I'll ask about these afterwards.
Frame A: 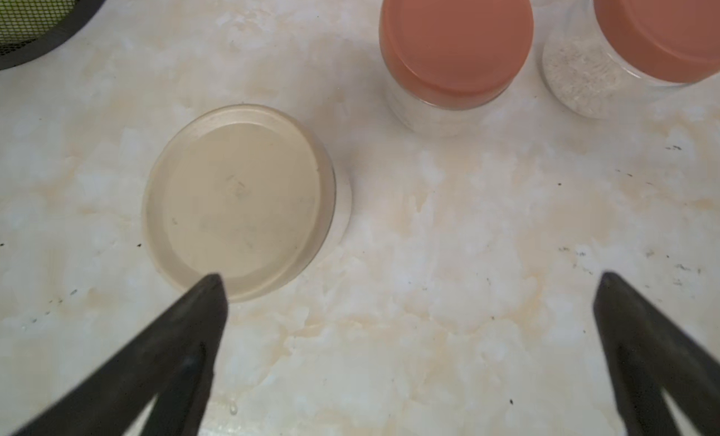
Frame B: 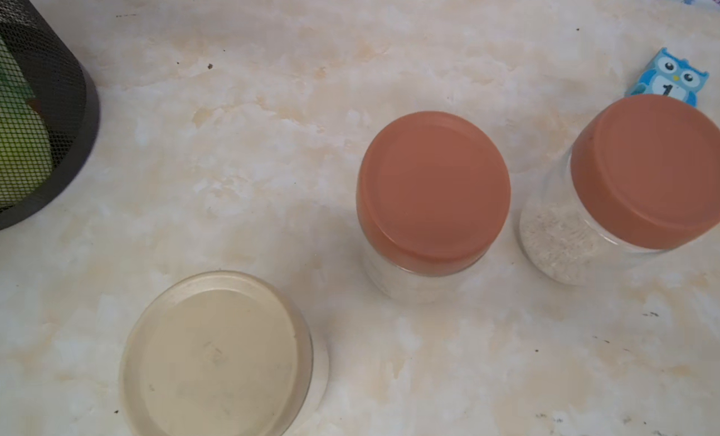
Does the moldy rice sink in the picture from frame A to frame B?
yes
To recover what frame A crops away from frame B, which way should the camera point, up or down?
up
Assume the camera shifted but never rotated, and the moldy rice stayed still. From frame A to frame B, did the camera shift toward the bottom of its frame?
no
